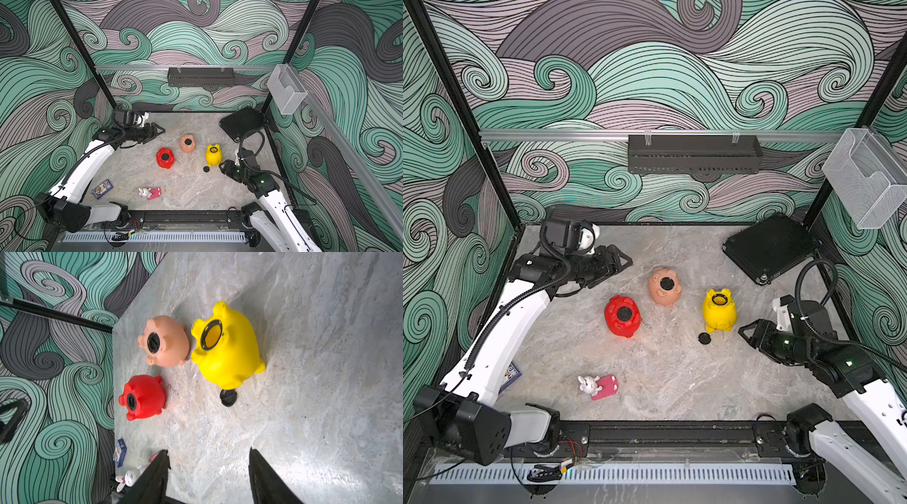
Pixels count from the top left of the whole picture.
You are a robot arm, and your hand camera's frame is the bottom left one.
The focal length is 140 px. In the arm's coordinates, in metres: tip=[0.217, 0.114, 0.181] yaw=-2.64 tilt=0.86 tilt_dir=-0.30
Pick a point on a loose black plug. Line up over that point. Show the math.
Loose black plug: at (227, 397)
Spot straight below the gripper: (275, 419)
Offset right in the picture ≈ -0.085 m
Offset up in the picture ≈ 0.033 m
Picture right, in the arm's axes = (cos(yaw), sin(yaw)) = (cos(-2.64), sin(-2.64)) = (-0.877, -0.481)
Picture up, in the arm's axes = (-sin(yaw), cos(yaw)) = (0.481, -0.877)
Move = offset right * picture right + offset up * picture up = -0.085 * (-0.877, -0.481) + 0.033 * (0.481, -0.877) = (0.090, 0.012) m
Target = tip + move = (0.217, 0.114) + (0.090, 0.012) = (0.307, 0.126) m
Distance to move = sqrt(0.090^2 + 0.012^2) = 0.091 m
Already lined up (within 0.02 m)? 0.091 >= 0.02, so no
